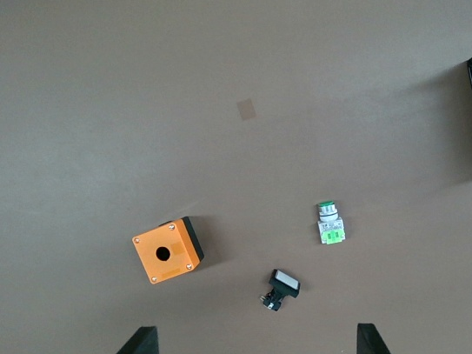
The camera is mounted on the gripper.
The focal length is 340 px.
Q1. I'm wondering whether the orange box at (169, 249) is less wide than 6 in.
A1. Yes.

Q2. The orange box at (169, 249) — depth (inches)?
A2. 19.5

